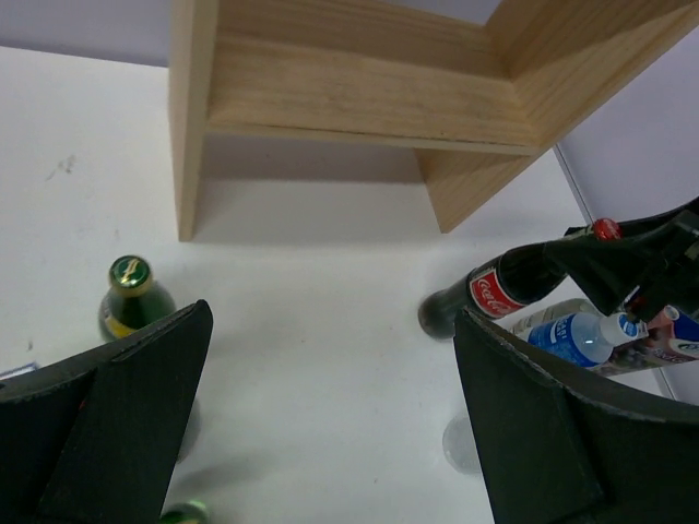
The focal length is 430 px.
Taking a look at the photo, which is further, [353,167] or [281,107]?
[353,167]

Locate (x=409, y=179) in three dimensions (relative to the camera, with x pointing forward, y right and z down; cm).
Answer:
(69.6, 9.9, -13.8)

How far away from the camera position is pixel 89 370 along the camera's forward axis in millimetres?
86

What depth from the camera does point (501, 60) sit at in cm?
53.7

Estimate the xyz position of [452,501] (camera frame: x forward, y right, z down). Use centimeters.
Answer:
(51.0, 12.6, 28.5)

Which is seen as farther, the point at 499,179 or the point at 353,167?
the point at 353,167

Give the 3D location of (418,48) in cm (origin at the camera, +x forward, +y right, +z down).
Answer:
(48.4, 8.1, -24.7)

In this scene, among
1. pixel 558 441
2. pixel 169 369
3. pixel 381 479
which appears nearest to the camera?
pixel 558 441

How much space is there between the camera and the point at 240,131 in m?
0.360

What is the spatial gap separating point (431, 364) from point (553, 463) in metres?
0.512

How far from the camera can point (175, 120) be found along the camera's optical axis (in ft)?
1.550

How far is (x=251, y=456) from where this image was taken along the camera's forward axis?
1.480 feet

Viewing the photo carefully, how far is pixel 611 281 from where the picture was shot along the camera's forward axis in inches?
13.63

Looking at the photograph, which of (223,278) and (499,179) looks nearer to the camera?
(223,278)

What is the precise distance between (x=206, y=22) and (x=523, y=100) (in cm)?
39.3

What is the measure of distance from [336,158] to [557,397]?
2.009 ft

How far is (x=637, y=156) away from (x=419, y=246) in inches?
19.76

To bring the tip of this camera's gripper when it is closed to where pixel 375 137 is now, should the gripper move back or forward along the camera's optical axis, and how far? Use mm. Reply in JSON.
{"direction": "forward", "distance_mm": 258}

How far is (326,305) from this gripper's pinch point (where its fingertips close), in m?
0.405

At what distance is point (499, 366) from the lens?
104mm

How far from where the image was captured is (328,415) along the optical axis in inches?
19.58

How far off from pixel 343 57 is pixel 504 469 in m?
0.422

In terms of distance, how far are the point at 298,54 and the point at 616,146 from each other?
724mm

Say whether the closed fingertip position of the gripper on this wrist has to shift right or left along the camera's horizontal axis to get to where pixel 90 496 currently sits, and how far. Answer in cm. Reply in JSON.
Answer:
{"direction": "left", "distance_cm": 4.4}

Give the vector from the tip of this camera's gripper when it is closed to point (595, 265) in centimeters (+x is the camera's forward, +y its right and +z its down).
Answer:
(20.4, 21.2, -1.7)

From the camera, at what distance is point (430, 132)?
17.08 inches

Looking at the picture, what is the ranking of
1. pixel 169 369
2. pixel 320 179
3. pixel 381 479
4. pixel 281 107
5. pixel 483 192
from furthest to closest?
pixel 320 179 > pixel 483 192 > pixel 381 479 > pixel 281 107 > pixel 169 369
